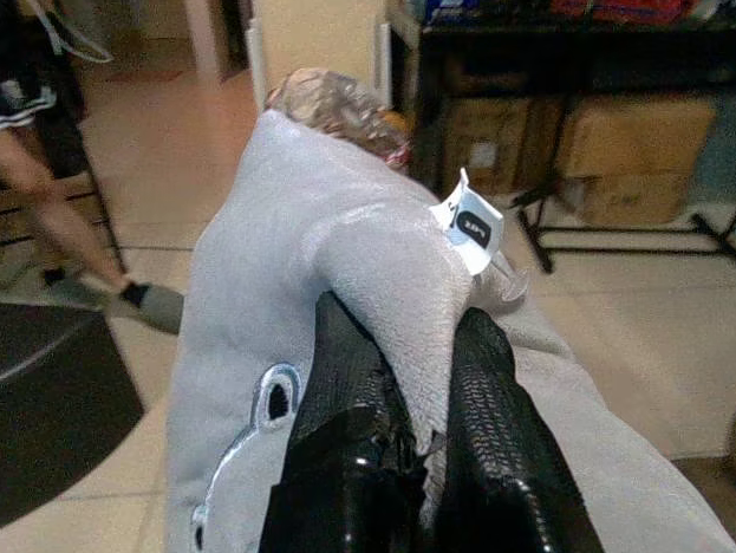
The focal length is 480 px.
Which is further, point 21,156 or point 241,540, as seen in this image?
point 21,156

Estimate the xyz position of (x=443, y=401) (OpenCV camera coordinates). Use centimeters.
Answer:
(1.0, 1.6, 6.2)

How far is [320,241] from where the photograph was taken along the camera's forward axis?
9.1 centimetres

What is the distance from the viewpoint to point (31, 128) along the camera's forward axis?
1.135 metres

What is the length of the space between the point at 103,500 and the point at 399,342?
1.149 m

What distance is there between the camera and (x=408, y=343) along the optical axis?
0.212 ft

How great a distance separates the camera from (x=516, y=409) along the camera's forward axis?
2.40 inches

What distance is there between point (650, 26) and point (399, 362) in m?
1.518

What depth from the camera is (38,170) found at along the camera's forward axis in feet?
3.578

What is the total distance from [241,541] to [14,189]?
125.6 centimetres

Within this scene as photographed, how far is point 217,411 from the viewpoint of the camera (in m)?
0.133

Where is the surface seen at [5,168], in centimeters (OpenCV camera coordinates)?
(-79.4, -23.7, 104.0)

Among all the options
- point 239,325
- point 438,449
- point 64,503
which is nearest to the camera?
point 438,449

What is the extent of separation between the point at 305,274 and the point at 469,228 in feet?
0.111

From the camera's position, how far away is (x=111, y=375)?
3.241 ft

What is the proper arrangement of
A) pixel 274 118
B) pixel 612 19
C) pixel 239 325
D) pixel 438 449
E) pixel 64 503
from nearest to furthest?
pixel 438 449
pixel 239 325
pixel 274 118
pixel 64 503
pixel 612 19

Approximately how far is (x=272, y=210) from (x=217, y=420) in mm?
60

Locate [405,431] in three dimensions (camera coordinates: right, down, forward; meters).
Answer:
(0.005, 0.019, 0.060)

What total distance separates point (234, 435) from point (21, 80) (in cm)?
126.1

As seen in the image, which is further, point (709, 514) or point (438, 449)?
point (709, 514)

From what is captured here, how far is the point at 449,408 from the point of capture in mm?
62

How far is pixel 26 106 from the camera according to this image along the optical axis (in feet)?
3.510

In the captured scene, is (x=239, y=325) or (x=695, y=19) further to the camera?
(x=695, y=19)
